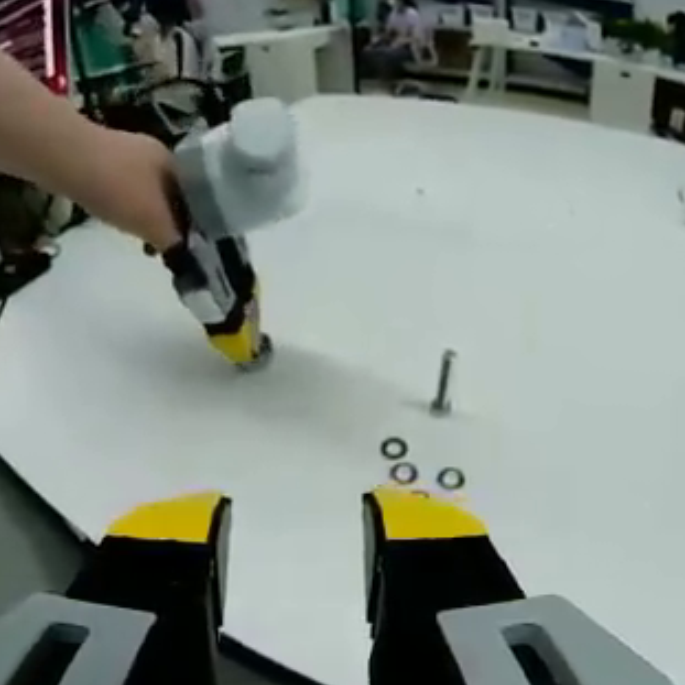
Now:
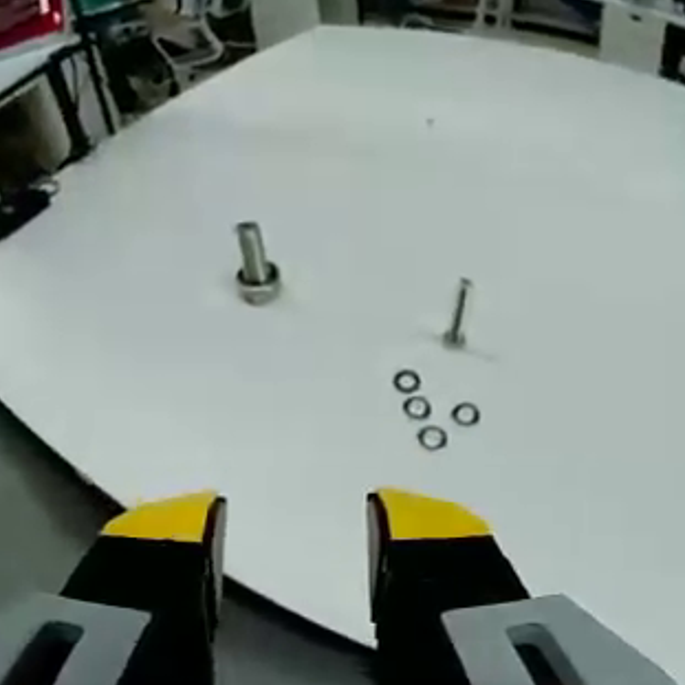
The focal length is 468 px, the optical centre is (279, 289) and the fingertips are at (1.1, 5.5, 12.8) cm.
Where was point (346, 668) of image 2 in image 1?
out of view
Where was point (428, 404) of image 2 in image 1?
[414, 469]
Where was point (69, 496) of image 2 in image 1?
[68, 553]
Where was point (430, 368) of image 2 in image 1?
[416, 436]
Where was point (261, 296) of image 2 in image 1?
[254, 365]
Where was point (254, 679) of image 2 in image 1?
out of view
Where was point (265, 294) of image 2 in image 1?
[258, 363]
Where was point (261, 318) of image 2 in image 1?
[254, 386]
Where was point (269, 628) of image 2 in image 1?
out of view
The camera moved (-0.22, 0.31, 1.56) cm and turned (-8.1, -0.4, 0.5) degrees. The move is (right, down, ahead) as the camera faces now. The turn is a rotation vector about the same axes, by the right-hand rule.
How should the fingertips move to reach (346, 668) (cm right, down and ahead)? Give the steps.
Same point in image 1: out of view, so can't triangulate
Estimated depth ~ 18.2 cm
Right of the camera ~ 3.5 cm
Down from the camera ~ 19.8 cm
From the fingertips = (right, down, depth) - fingertips = (3.5, 19.8, 18.2) - (1.1, 5.5, 12.8) = (2.4, 14.3, 5.4) cm
Is that point where the fingertips would close? no
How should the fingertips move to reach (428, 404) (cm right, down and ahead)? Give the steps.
Same point in image 1: (414, 469)
Lens distortion: too large to triangulate
Estimated depth ~ 29.3 cm
Right of the camera ~ 9.9 cm
Down from the camera ~ 7.6 cm
From the fingertips = (right, down, depth) - fingertips = (9.9, 7.6, 29.3) - (1.1, 5.5, 12.8) = (8.8, 2.1, 16.5) cm
Is that point where the fingertips would close? no
